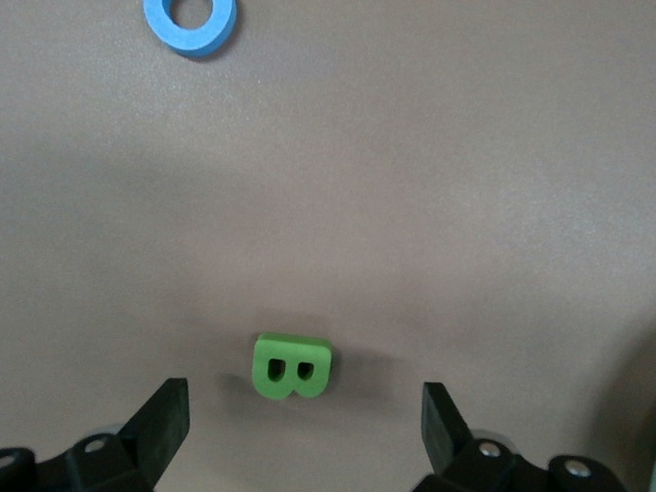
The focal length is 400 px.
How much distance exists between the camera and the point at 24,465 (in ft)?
0.316

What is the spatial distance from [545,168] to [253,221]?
116 millimetres

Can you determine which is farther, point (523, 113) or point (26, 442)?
point (26, 442)

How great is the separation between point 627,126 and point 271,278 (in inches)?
5.88

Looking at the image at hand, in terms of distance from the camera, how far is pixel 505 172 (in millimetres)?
153

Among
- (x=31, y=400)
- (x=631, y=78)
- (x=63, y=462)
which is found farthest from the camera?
(x=31, y=400)

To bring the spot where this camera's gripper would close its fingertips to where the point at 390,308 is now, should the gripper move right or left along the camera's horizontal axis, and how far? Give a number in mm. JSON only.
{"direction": "right", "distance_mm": 34}

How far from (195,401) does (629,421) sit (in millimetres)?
182

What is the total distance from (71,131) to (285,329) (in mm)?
115

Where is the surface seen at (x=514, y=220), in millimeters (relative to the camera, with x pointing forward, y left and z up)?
(155, -72, 12)

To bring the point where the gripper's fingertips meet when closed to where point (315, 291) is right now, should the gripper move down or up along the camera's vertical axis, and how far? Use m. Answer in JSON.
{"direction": "up", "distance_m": 0.046}

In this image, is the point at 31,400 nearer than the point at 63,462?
No

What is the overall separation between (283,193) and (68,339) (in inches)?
4.33

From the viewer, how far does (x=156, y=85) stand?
0.499 feet

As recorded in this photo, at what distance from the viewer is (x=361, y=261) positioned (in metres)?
0.159

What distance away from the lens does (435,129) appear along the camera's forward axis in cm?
15.2

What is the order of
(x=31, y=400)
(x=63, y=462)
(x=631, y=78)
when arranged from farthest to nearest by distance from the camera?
(x=31, y=400)
(x=631, y=78)
(x=63, y=462)

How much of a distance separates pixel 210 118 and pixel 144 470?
0.122 metres

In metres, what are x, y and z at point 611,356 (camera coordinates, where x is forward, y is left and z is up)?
(0.161, -0.115, -0.043)

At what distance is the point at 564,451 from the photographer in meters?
0.166

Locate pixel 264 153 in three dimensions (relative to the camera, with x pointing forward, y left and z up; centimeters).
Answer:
(15.4, 2.6, 3.8)

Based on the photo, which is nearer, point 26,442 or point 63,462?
point 63,462

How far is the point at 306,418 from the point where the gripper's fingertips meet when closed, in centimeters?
0.9

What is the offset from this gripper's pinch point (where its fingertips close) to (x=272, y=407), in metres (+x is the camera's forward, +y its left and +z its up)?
(0.002, 0.015, -0.004)

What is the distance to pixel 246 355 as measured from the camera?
0.164m

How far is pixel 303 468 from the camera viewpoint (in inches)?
6.68

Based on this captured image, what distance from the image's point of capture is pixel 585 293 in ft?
0.518
